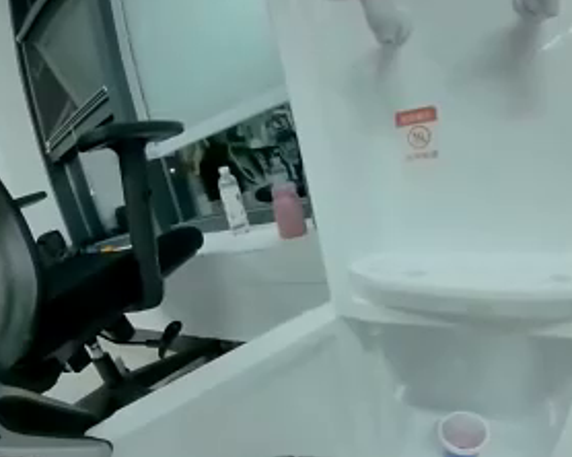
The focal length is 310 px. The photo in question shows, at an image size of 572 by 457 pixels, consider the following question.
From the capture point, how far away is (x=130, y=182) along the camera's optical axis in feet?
1.746

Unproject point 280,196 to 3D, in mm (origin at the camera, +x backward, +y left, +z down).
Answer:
(-777, 13, -79)

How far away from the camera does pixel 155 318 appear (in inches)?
41.98

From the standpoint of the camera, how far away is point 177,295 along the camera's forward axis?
958 mm

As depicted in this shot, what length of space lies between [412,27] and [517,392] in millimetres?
491

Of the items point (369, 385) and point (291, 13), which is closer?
point (291, 13)

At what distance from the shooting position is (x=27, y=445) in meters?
0.138

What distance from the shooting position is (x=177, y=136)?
123.3 centimetres

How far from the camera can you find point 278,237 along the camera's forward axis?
81.5 cm

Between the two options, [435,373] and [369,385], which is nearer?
[369,385]

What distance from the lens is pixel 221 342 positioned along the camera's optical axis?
930 mm

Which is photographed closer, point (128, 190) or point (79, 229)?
point (128, 190)

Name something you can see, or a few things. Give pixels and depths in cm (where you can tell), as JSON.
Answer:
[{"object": "white water dispenser", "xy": [468, 75]}, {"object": "small blue cup", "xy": [463, 439], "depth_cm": 33.7}]

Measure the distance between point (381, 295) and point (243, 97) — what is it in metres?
0.960

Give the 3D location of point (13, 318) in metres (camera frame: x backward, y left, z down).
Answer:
(-0.364, 0.404, 0.109)

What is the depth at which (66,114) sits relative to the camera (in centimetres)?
163.7

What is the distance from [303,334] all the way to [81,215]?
2005 millimetres

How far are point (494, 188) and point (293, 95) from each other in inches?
7.04
